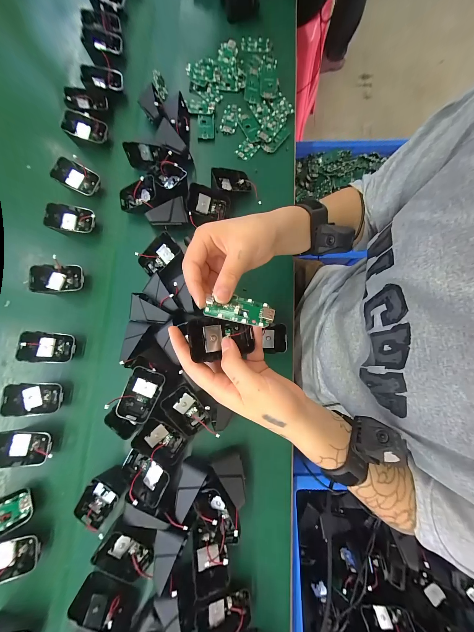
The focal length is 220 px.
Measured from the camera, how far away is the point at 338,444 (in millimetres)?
219

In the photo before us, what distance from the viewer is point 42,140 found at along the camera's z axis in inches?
32.17

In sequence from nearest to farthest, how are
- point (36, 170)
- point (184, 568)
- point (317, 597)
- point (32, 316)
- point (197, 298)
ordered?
1. point (197, 298)
2. point (184, 568)
3. point (32, 316)
4. point (317, 597)
5. point (36, 170)

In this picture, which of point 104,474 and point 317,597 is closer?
point 104,474

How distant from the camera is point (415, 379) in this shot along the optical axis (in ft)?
0.643

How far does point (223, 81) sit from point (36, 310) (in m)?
0.554

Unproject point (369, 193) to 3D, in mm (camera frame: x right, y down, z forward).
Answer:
(180, -167, 298)

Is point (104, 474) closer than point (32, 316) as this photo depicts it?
Yes

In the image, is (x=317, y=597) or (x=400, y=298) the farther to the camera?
(x=317, y=597)

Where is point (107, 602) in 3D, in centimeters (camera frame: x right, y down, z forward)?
(-16.6, 36.7, 28.2)

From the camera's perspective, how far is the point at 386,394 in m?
0.232

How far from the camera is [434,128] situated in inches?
9.10

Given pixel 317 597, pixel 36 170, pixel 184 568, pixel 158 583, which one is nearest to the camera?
pixel 158 583

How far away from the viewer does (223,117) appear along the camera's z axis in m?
0.423

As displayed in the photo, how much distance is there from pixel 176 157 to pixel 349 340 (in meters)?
0.415

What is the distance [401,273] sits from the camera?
21.4 centimetres

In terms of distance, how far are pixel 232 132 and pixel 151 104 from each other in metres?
0.144

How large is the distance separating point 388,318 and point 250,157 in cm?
37.6

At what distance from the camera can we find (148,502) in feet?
0.931

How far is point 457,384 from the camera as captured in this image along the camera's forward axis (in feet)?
0.535

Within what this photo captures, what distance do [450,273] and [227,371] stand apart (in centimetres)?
19.9

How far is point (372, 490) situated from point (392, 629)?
37.2 cm

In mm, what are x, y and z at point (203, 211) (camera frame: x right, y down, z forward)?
(-59, -180, 380)
